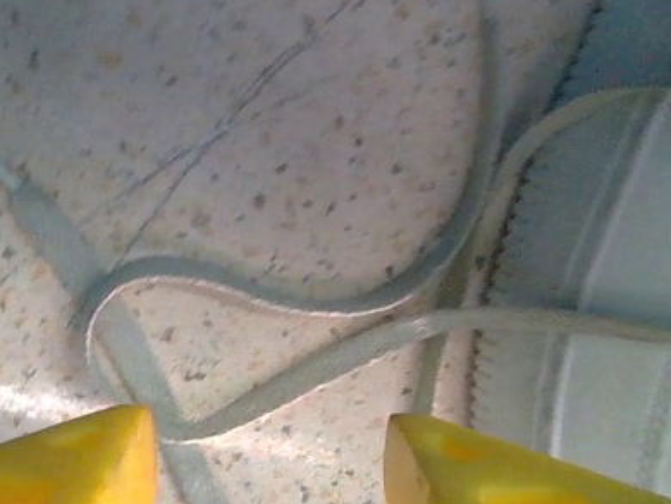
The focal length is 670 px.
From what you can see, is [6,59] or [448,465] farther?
[6,59]

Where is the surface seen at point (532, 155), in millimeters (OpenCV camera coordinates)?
(51, -26, 181)

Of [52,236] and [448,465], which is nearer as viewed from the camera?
[448,465]

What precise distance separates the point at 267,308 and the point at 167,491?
51mm

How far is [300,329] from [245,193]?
38 mm

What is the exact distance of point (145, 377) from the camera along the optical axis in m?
0.15

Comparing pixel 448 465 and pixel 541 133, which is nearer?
pixel 448 465

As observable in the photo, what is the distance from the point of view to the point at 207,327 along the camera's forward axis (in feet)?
0.51

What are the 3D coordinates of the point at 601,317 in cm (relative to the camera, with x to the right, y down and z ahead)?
(6.2, 1.5, 16.5)

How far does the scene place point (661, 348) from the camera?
0.16m

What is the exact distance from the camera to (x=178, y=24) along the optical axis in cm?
13.2

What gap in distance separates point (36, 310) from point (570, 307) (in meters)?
0.12

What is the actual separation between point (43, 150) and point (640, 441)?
0.483ft

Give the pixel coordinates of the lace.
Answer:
[281, 307]

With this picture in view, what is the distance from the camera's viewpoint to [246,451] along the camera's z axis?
0.17 metres

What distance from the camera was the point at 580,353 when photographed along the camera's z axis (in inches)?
6.63

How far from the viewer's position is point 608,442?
0.549 feet

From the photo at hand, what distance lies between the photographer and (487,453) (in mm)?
80
